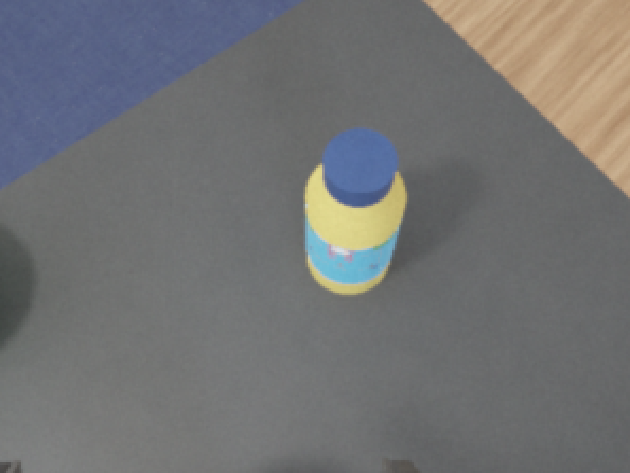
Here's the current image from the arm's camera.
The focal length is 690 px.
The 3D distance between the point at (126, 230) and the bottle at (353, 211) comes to 15 cm.
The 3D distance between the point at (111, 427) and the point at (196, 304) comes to 8 cm.
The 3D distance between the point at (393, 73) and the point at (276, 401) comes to 21 cm.
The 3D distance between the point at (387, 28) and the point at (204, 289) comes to 20 cm.
